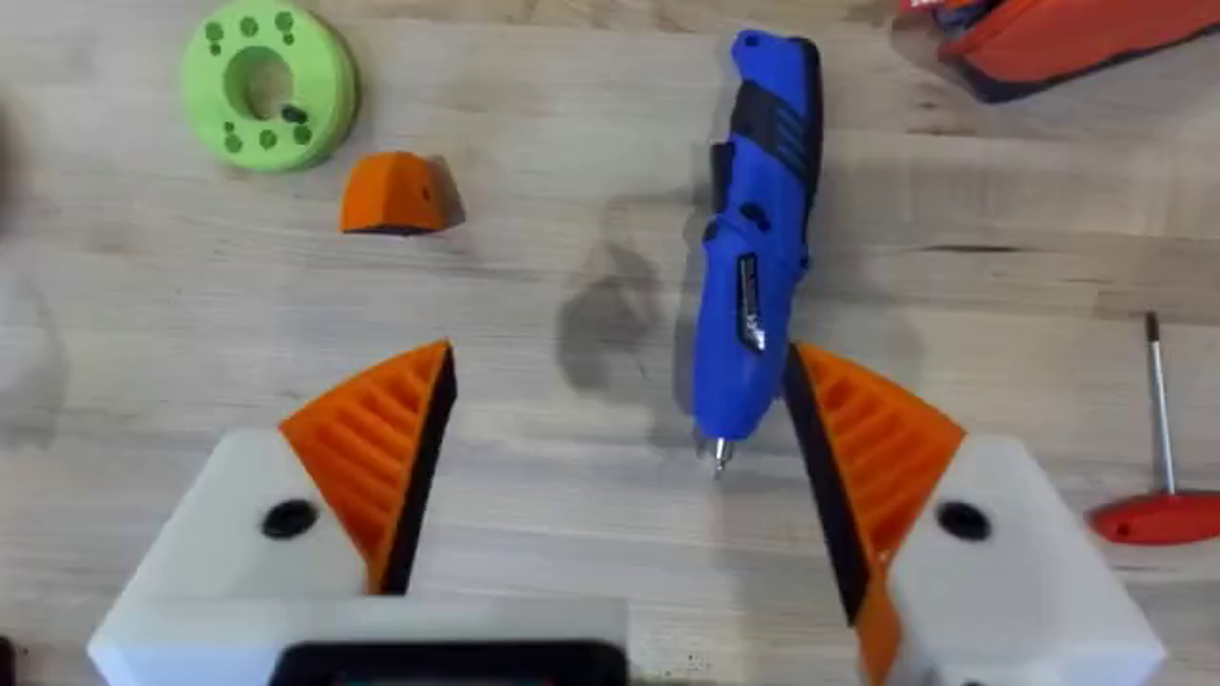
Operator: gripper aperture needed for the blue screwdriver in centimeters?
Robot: About 5.3 cm
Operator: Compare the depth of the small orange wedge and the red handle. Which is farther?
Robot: The red handle
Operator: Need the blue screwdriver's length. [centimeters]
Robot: About 21.2 cm
